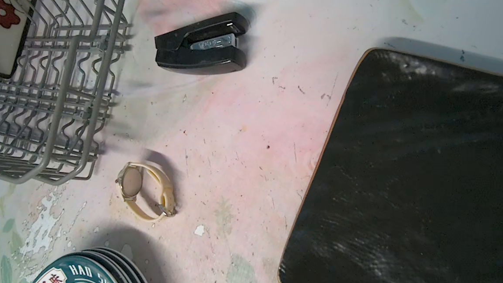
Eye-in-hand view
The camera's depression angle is 63 degrees.
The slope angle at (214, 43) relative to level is 12 degrees.
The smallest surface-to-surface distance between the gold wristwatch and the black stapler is 9.6 cm.
